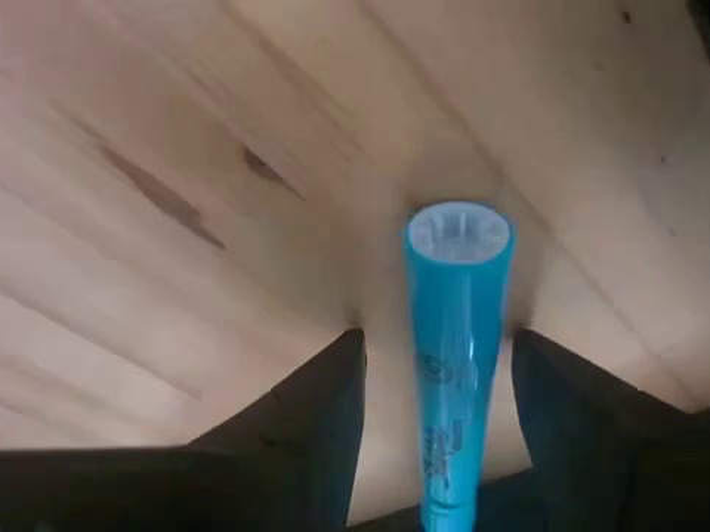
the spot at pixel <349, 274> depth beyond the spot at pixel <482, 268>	0.9 inches.
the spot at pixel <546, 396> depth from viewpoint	3.3 inches.
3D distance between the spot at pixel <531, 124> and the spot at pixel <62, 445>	6.6 inches.
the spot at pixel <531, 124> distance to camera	2.8 inches.
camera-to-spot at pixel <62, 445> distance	6.3 inches.
